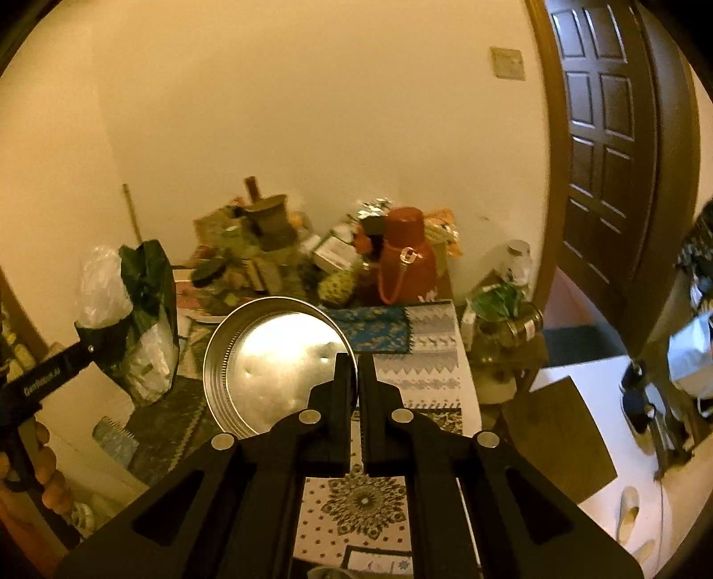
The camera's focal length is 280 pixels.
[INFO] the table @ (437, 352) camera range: 0.419 m
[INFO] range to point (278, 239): 0.518 m
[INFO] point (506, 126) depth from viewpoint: 0.505 m
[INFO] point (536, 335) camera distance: 0.646 m
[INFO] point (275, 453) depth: 0.063 m
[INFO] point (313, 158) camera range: 0.661 m
